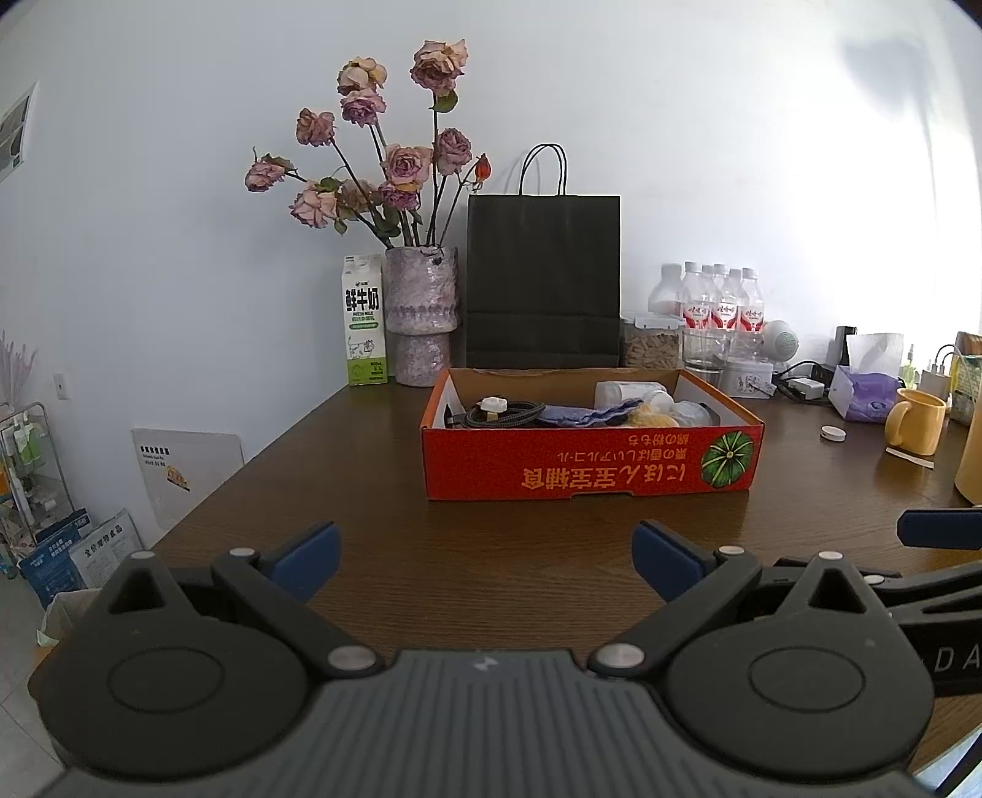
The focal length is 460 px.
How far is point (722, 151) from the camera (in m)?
0.702
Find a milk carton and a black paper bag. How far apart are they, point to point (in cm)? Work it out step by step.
Milk carton: pixel (363, 318), depth ≈ 77.1 cm
Black paper bag: pixel (545, 283), depth ≈ 71.9 cm
Difference in the image plane ≈ 31.3 cm
Depth difference = 77.1 - 71.9 = 5.2 cm
Straight-line distance = √(difference in the image plane² + depth difference²) = √(31.3² + 5.2²) = 31.7 cm
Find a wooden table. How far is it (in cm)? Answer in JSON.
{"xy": [368, 491], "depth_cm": 43.0}
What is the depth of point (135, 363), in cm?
95.5
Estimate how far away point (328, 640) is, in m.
0.062
